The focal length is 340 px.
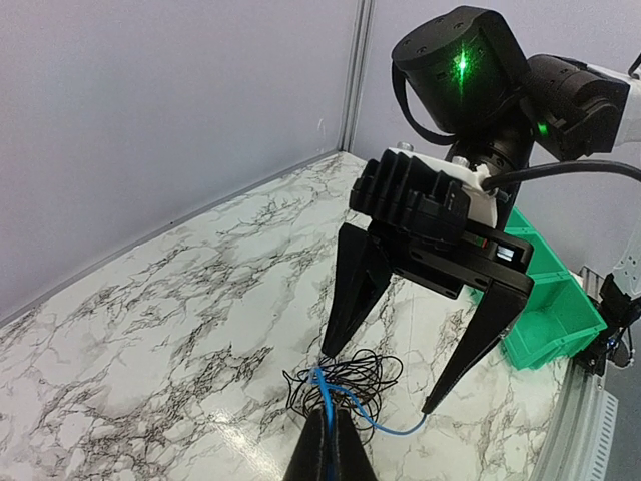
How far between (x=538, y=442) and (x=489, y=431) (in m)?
0.08

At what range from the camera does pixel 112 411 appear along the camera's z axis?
32.7 centimetres

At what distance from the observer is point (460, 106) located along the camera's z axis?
0.17m

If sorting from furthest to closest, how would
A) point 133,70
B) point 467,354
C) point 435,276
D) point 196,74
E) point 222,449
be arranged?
point 196,74 > point 133,70 > point 222,449 > point 435,276 > point 467,354

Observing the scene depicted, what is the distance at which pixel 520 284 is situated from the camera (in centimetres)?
14.6

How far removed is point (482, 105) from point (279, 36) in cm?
57.0

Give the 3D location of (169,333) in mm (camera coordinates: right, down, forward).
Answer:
(-219, 120, 429)

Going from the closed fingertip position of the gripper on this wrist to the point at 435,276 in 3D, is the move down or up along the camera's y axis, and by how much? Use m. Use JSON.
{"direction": "up", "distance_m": 0.035}

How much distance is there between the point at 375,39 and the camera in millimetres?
747

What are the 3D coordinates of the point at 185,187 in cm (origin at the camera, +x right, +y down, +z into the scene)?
(-27.4, -11.6, 61.4)

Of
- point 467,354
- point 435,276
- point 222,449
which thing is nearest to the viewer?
point 467,354

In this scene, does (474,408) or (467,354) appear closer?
(467,354)

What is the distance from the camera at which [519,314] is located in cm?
14.4

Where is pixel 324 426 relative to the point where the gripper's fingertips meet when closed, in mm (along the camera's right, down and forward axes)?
(-2, -7, -13)

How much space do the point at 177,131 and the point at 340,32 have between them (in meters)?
0.46

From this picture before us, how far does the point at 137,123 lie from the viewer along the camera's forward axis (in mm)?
465

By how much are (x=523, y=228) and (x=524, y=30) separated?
1.358ft

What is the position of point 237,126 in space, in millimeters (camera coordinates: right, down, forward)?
(-179, -243, 638)

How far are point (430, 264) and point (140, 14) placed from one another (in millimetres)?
519

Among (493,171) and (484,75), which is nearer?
(484,75)

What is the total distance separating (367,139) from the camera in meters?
0.91

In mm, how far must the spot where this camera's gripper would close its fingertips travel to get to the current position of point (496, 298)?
103

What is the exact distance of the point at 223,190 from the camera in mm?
696

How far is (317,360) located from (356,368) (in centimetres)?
5.1

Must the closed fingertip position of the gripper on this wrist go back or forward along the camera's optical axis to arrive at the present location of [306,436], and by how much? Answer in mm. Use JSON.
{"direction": "back", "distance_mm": 18}

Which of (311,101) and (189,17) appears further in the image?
(311,101)

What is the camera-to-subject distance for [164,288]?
488mm
